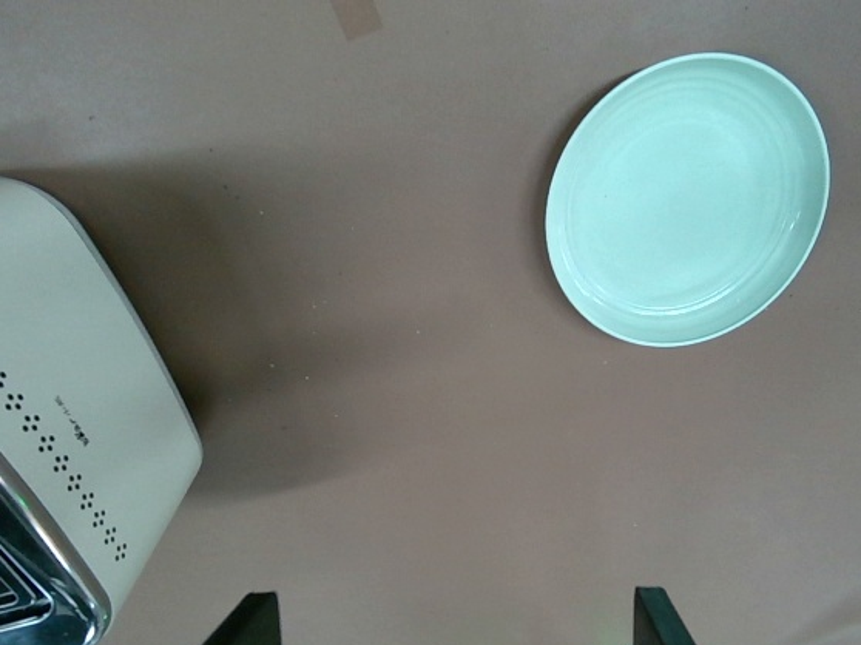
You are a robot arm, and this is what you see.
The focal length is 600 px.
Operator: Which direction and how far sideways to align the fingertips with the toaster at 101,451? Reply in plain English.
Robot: The off-center distance of the toaster at 101,451 from the gripper centerline is 22.0 centimeters left.
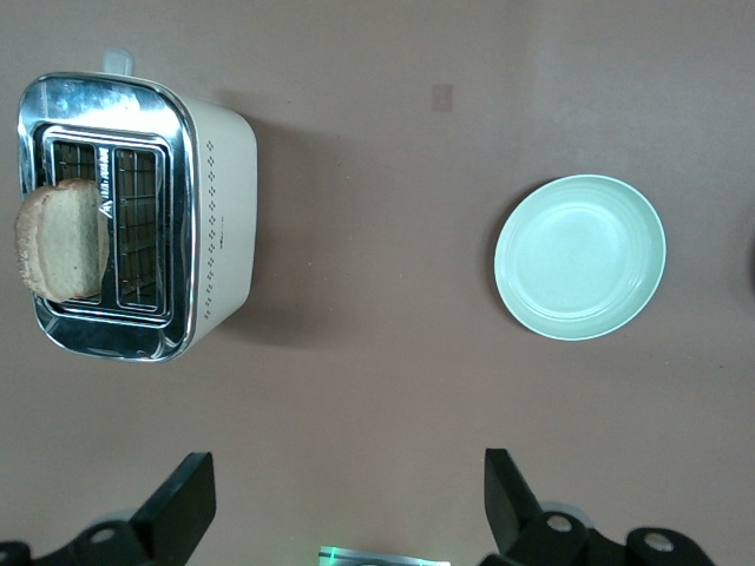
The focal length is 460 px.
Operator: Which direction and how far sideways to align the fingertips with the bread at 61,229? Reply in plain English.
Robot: The off-center distance of the bread at 61,229 from the gripper centerline is 25.2 centimeters left.
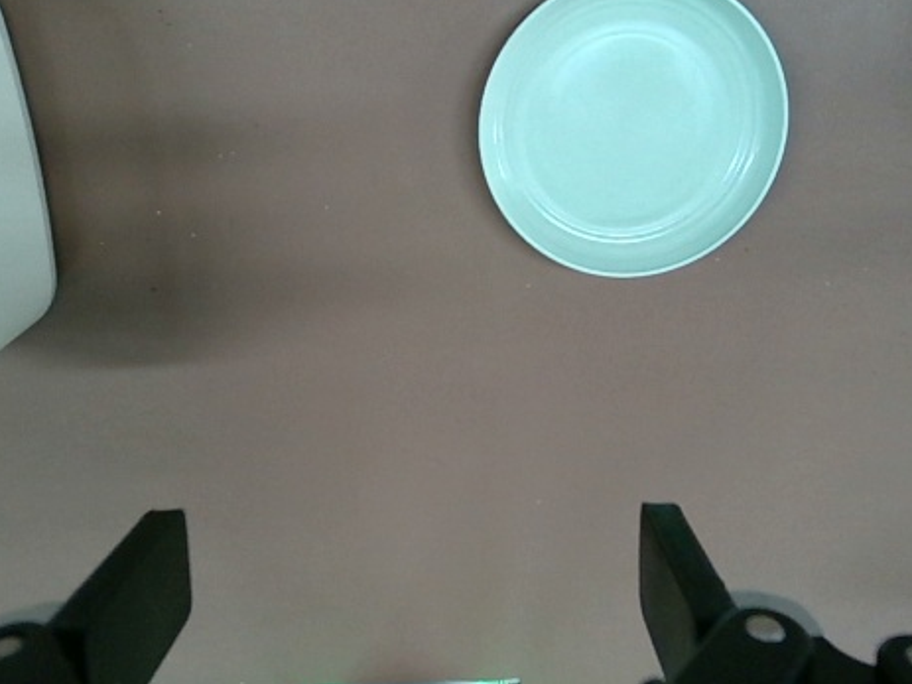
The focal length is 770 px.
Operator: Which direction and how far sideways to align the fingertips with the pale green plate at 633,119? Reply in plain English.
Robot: The off-center distance of the pale green plate at 633,119 from the gripper centerline is 11.8 centimeters right.
